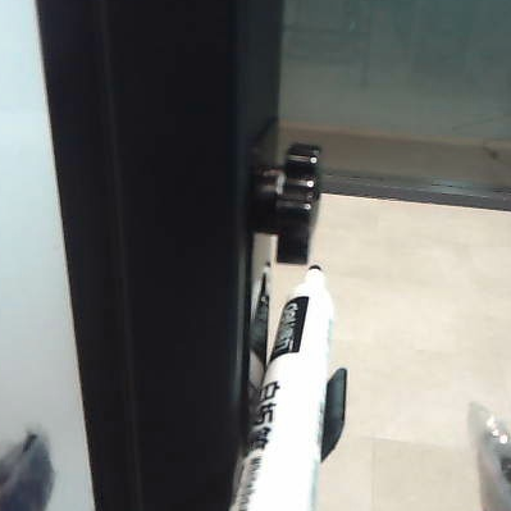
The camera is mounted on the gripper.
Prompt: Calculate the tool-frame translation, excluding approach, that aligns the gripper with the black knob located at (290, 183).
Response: Go 4 millimetres right and 34 millimetres up.

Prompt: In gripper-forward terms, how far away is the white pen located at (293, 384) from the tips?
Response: 26 millimetres along the approach axis.

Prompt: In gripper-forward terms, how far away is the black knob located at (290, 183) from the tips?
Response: 25 millimetres along the approach axis.

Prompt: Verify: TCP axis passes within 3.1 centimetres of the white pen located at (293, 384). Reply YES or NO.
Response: YES.

